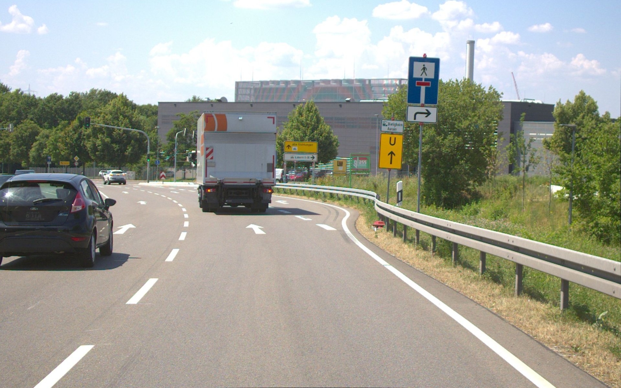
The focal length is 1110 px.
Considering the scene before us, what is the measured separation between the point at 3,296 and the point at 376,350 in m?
5.76

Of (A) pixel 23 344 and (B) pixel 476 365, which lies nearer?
(B) pixel 476 365

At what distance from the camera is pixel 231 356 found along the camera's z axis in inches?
359

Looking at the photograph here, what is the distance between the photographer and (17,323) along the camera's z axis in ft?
36.2

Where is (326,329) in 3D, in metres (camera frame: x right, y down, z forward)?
(0.17, 1.34, 10.71)

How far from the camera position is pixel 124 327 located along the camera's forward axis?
10.9m

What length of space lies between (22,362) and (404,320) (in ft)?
13.5

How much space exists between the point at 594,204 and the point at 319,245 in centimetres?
2323

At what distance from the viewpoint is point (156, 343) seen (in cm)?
976

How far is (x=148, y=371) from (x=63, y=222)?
7.82 m

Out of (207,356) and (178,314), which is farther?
(178,314)

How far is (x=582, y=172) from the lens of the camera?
138 ft

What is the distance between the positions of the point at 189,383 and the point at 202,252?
1245 centimetres

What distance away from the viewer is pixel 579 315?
11.1 metres

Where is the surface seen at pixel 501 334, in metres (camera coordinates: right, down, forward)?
(1.83, 1.36, 10.50)

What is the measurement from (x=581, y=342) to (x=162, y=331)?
12.7 feet

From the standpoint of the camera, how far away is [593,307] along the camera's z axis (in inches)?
449

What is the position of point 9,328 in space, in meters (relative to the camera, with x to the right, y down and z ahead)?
(-2.90, 1.33, 10.75)

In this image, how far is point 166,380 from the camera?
8147 millimetres

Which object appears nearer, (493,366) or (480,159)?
(493,366)

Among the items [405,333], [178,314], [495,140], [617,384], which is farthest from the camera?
[495,140]

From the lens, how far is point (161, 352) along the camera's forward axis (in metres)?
9.32

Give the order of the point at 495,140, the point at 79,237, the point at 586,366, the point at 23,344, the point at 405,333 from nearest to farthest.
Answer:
the point at 586,366
the point at 23,344
the point at 405,333
the point at 79,237
the point at 495,140
